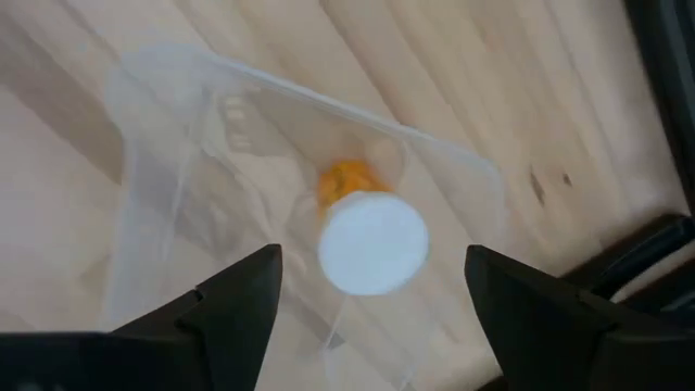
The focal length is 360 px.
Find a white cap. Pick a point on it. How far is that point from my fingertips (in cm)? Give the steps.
Where the fingertips would meet: pixel (378, 257), depth ≈ 10.9 cm
White cap: pixel (373, 241), depth ≈ 15.4 cm
Ahead = object depth − fingertip depth = 15.4 − 10.9 = 4.5 cm
Right of the fingertips ≈ 0.2 cm
Down from the fingertips ≈ 0.1 cm
Distance = √(ahead² + right² + down²) = √(4.5² + 0.2² + 0.1²) = 4.5 cm
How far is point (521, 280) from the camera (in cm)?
7.9
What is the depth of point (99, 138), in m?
0.190
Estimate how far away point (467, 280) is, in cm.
10.7
